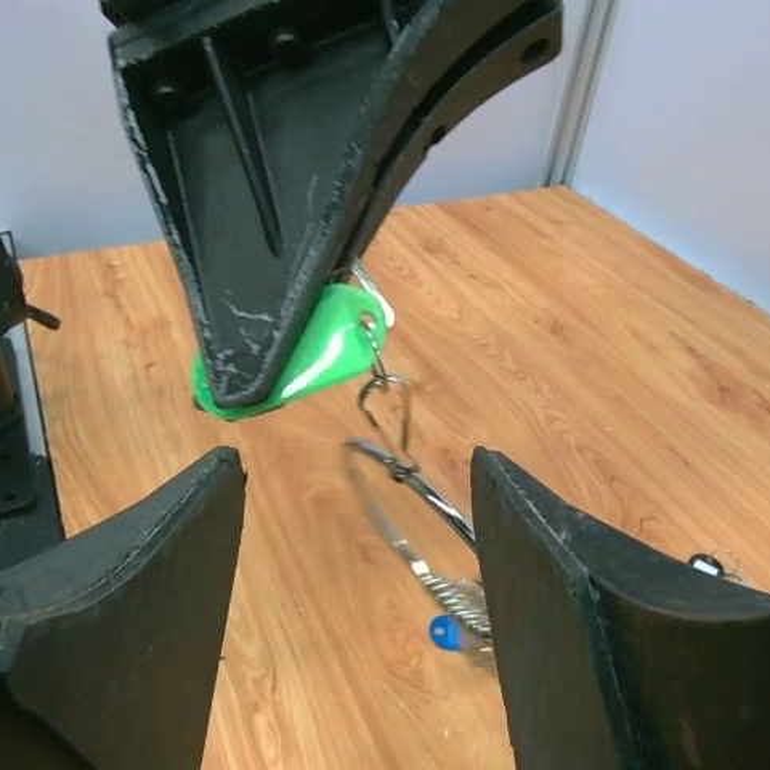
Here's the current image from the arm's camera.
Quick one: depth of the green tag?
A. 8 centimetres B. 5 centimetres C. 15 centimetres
C
